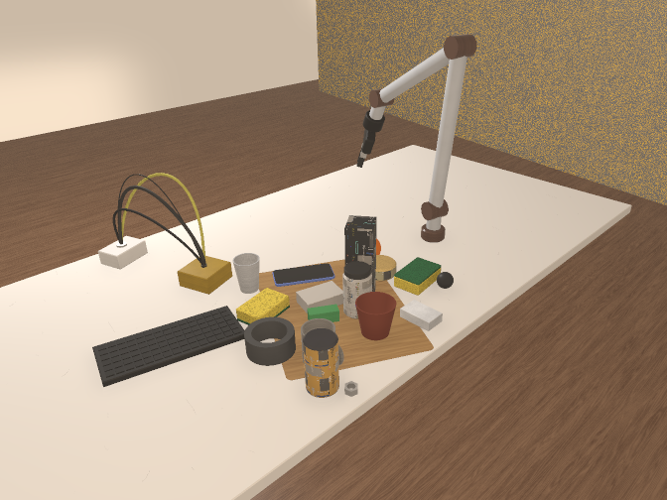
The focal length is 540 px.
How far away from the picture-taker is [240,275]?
1.34m

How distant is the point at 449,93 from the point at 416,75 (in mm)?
143

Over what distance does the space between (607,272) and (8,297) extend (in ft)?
8.13

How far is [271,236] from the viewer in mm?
1645

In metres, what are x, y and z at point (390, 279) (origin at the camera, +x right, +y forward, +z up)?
(0.150, 1.414, -0.076)

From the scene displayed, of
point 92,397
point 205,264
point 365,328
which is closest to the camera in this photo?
point 92,397

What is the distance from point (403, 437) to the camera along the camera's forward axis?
1.75 metres

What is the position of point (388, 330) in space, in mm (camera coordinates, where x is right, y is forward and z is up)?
(122, 1192, -178)

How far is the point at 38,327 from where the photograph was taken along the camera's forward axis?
49.89 inches

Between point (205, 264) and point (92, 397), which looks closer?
point (92, 397)

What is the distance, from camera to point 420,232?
1646 mm

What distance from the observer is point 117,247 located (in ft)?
4.97

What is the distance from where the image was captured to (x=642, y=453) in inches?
65.37

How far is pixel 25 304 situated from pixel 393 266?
91.6cm

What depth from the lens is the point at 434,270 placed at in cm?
137.7

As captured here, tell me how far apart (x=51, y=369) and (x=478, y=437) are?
49.71 inches

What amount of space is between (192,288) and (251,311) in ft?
0.75

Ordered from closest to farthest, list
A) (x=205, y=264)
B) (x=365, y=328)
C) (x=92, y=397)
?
(x=92, y=397) → (x=365, y=328) → (x=205, y=264)

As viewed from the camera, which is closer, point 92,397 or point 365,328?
point 92,397

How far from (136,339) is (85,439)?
0.857ft

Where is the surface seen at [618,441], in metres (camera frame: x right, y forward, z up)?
(0.913, 1.704, -0.613)

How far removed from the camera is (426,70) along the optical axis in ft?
4.67
